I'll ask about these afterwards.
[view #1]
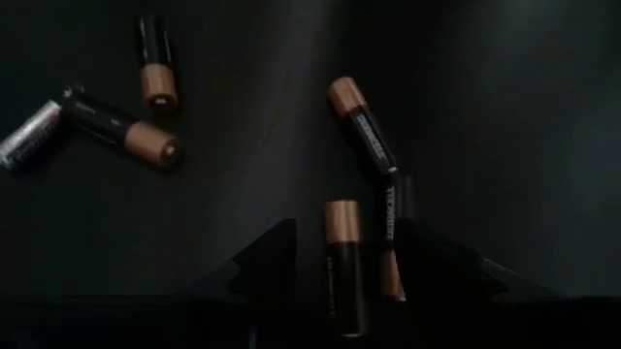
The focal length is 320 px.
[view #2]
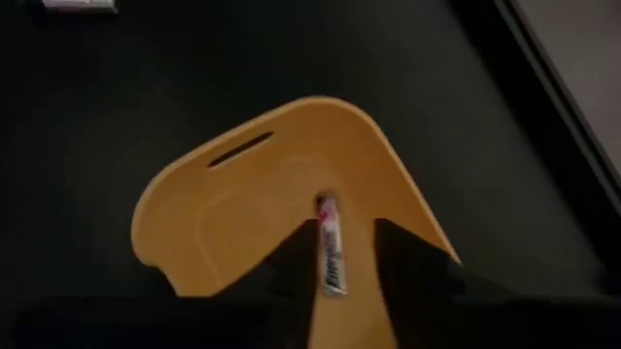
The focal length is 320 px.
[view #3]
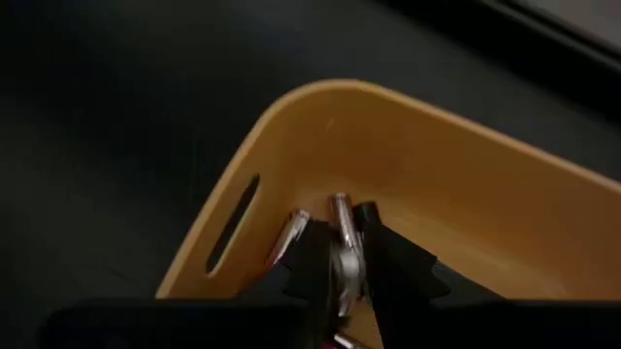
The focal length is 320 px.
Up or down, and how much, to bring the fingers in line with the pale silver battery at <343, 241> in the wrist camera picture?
Down 9 mm.
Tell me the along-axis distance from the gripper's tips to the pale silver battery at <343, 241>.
7 mm.
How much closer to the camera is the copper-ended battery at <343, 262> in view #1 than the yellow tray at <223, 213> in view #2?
50 mm.
